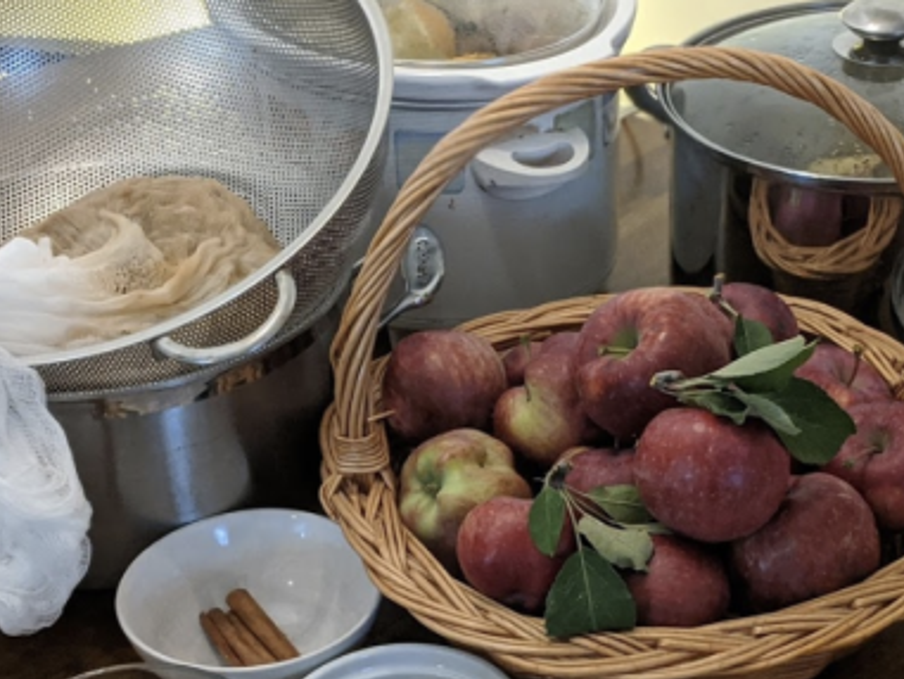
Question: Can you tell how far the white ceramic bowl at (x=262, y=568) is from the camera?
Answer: 942 millimetres

